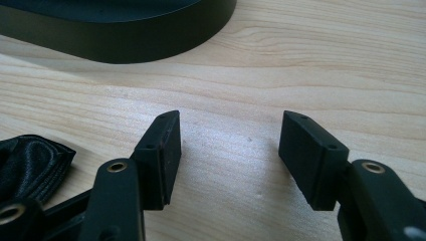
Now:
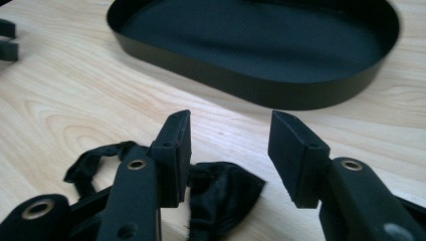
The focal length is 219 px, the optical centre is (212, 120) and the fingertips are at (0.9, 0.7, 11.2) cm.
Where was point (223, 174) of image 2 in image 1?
[14, 151]
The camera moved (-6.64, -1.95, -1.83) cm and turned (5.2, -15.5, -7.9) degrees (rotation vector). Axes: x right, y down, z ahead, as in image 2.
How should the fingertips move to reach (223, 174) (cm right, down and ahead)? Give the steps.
Same point in image 1: (14, 151)
Lens distortion: small
Without the rotation = (14, 151) rotated by (-5.2, 15.5, 7.9) degrees = (98, 145)
Disparity in x = 98 - 223 = -125 px
Pixels from centre = 98 - 212 = -114 px
Depth = (focal length * move right - pixels from centre * move ahead) / disparity = (219 * (-6.64) - (-114) * (-1.83)) / (-125) = (-1454.16 - 208.62) / (-125) = -1662.78 / (-125) = 13.3 cm
Right of the camera = (x - centre x) * depth / focal length = (223 - 212) * 13.3 / 219 = 0.7 cm
Down from the camera = (y - centre y) * depth / focal length = (174 - 120) * 13.3 / 219 = 3.3 cm
From the fingertips = (right, down, depth) - fingertips = (0.7, 3.3, 13.3) - (0.9, 0.7, 11.2) = (-0.2, 2.6, 2.1) cm
If I closed now, would that point be between the fingertips? no
